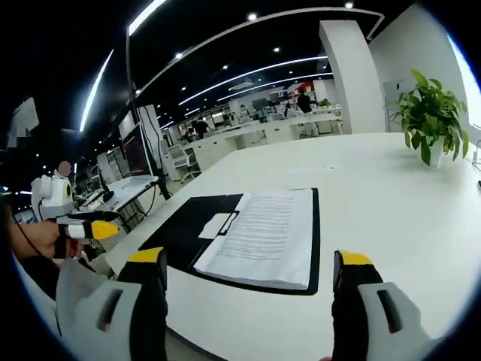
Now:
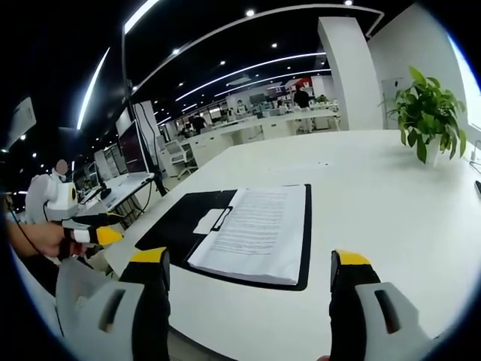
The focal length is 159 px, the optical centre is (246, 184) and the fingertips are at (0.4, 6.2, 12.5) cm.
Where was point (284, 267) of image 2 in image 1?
[294, 272]
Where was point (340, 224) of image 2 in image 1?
[348, 227]
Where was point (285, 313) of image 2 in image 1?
[294, 318]
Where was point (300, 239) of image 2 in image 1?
[309, 243]
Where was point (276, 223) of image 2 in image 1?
[284, 228]
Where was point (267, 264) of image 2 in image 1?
[277, 269]
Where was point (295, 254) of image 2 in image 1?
[305, 259]
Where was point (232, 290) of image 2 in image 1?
[240, 296]
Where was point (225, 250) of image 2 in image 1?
[233, 254]
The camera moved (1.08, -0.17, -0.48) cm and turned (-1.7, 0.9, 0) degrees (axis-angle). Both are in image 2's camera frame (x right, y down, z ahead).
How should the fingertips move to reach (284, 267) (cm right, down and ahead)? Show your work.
In image 1: (294, 272)
Lens distortion: too large to triangulate
Depth ~ 22.1 cm
Right of the camera ~ 6.0 cm
Down from the camera ~ 13.2 cm
Offset = (right, down, depth) - fingertips = (6.0, 13.2, 22.1) - (0.4, 6.2, 12.5) = (5.6, 7.0, 9.6) cm
If I closed now, would that point be between the fingertips? no
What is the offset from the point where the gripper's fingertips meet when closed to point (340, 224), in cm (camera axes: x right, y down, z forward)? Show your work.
In image 1: (348, 227)
Lens distortion: too large to triangulate
Depth ~ 27.6 cm
Right of the camera ~ 19.1 cm
Down from the camera ~ 8.2 cm
Offset = (right, down, depth) - fingertips = (19.1, 8.2, 27.6) - (0.4, 6.2, 12.5) = (18.7, 2.0, 15.1) cm
If I closed now, would that point be between the fingertips? no
